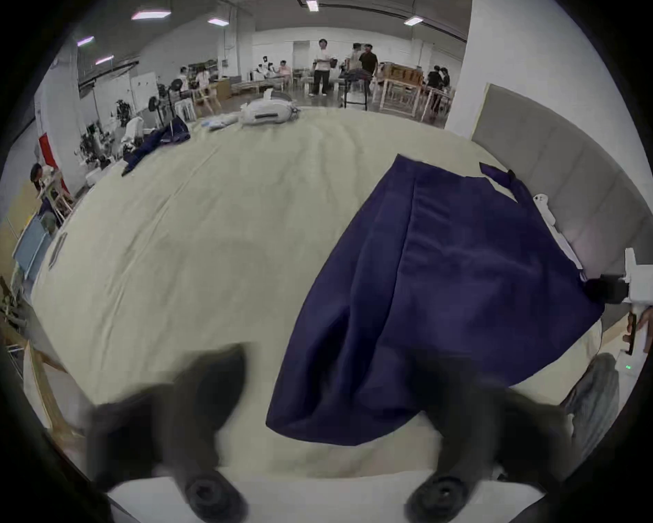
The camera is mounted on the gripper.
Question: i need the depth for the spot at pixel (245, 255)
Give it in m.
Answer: 0.214 m

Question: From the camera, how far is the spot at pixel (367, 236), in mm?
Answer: 222 mm

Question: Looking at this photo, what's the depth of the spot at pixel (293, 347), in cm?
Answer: 14.7 cm

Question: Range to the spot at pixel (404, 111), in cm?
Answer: 318.5 cm

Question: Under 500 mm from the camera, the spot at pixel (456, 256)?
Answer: Yes

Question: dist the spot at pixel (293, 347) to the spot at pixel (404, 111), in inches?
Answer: 188.2 in

